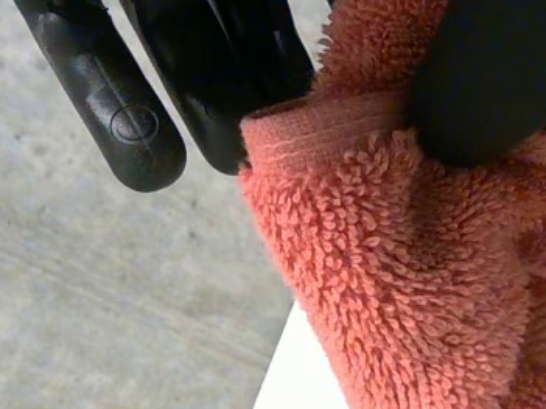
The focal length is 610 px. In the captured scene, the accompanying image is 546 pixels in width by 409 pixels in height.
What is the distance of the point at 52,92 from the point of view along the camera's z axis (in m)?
0.74

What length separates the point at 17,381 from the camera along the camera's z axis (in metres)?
0.66

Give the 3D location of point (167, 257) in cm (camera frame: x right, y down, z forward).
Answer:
(-12.5, 6.2, 74.2)

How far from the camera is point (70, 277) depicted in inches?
27.65

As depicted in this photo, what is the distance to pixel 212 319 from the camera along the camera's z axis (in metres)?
0.74

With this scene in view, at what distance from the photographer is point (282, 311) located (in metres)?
0.78

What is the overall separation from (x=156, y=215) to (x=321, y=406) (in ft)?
1.03

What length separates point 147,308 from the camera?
0.72m

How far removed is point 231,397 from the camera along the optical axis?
73.4 centimetres

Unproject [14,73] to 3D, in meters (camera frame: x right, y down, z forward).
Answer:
(-0.302, -0.154, 0.726)

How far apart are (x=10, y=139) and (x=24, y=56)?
0.341ft

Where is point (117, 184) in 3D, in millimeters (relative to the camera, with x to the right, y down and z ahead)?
(-185, -25, 740)

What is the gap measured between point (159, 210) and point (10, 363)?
22.9 cm

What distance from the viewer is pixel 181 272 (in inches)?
29.29

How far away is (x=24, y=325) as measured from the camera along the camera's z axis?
2.220ft
